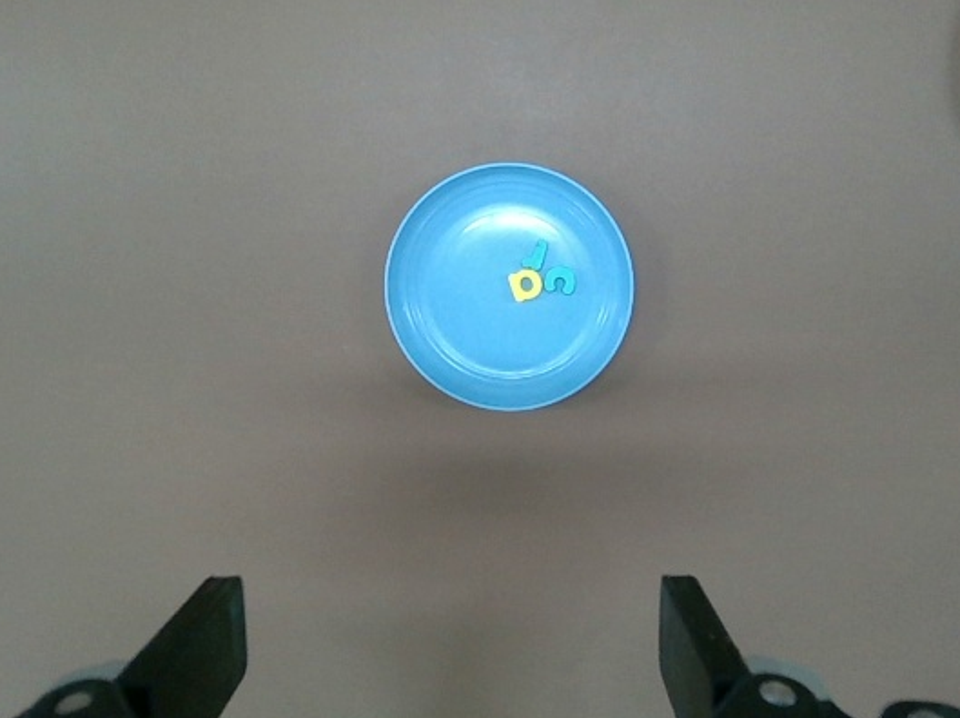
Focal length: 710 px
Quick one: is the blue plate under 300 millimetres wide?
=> Yes
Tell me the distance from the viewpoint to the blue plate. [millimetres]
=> The distance between the camera and the blue plate comes out to 571 millimetres.
